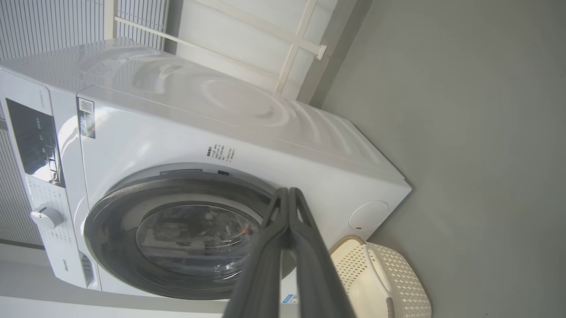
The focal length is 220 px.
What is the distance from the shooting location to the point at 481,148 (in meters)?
0.394

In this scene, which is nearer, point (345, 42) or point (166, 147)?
point (166, 147)

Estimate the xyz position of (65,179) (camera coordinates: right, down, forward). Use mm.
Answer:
(-389, 37, 384)

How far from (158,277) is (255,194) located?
1.319 feet

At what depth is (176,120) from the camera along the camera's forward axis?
13.76 inches

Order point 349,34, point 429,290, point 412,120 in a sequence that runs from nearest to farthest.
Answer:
point 429,290 < point 412,120 < point 349,34

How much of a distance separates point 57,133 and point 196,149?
0.714ft

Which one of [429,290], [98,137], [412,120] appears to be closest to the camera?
[98,137]

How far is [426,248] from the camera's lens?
1.485 feet

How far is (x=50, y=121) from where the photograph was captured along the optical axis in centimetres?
32.8

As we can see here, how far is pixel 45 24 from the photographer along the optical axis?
0.837 metres

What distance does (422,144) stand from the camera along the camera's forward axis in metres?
0.522

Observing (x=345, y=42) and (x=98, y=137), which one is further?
(x=345, y=42)

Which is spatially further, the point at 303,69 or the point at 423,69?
the point at 303,69

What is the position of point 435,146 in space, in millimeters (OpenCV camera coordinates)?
(362, -31, 486)

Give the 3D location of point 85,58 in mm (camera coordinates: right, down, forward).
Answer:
(-369, -194, 400)

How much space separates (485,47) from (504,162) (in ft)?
0.823

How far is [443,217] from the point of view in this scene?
1.423 ft

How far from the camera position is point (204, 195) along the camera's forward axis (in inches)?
15.60

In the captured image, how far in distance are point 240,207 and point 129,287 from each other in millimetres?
476

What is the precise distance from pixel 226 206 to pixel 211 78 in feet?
1.124

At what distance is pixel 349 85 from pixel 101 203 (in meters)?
0.895

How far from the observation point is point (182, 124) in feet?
1.148
